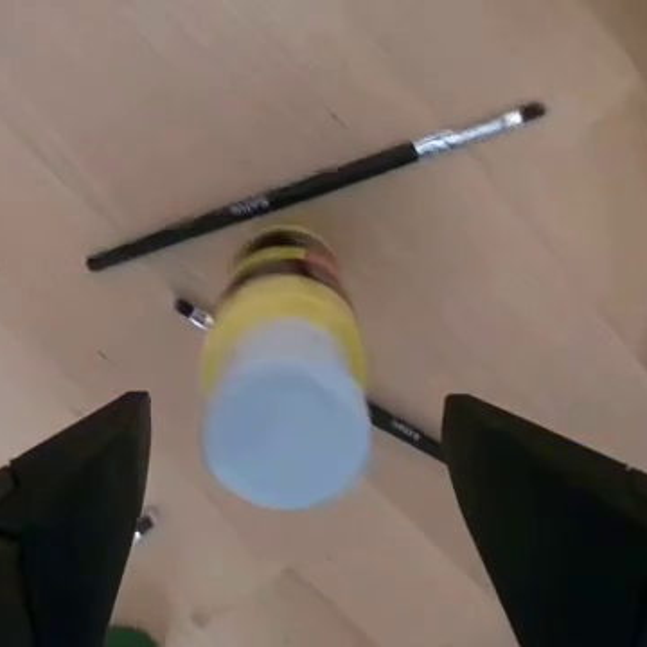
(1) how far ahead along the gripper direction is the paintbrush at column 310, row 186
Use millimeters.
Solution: To be level with the paintbrush at column 310, row 186, the gripper must still advance 78 millimeters.
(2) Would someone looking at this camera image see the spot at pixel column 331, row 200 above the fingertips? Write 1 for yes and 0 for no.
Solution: 1.
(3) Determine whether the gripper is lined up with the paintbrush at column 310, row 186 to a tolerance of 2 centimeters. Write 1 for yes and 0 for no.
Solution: 0
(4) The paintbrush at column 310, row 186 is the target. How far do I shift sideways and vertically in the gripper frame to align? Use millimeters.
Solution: The in-plane displacement from the gripper axis to the paintbrush at column 310, row 186 amounts to 7 millimeters to the right and 32 millimeters up.
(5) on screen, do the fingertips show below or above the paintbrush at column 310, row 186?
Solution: In the image, the fingertips are below the paintbrush at column 310, row 186.
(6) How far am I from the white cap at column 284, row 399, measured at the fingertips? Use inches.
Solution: The gap from the gripper tips to the white cap at column 284, row 399 is around 0.9 inches.
